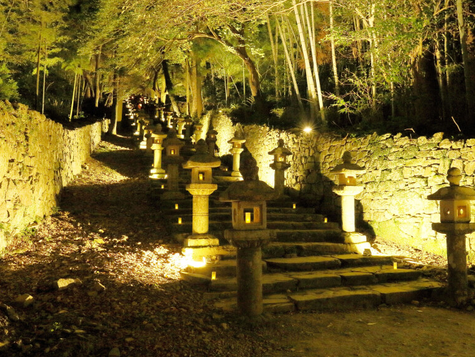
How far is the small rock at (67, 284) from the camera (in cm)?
435.5
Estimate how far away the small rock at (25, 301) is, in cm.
383.0
